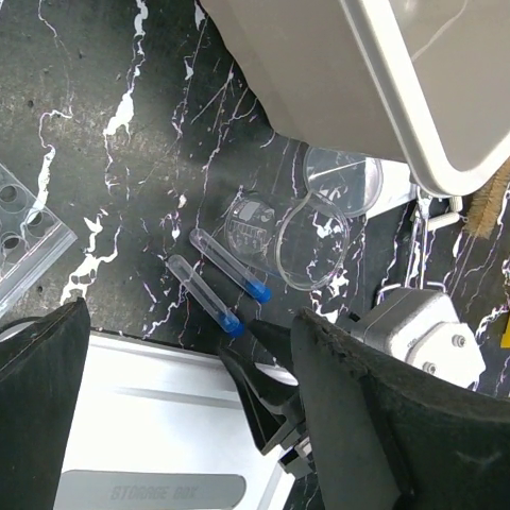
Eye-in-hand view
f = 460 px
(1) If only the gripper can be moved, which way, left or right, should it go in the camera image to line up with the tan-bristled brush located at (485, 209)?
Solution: right
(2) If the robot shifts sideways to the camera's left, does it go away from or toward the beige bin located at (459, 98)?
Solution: away from
